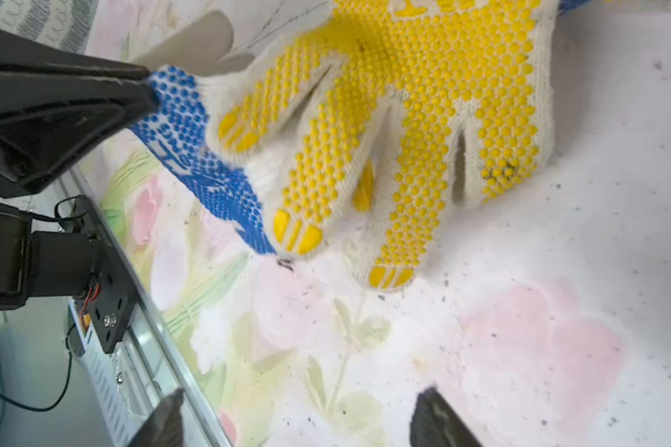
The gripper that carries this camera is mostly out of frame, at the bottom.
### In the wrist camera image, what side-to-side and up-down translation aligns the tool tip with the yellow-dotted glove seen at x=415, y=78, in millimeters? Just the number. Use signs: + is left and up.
(-47, +45)

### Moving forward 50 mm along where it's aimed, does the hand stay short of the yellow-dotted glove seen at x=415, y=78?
yes

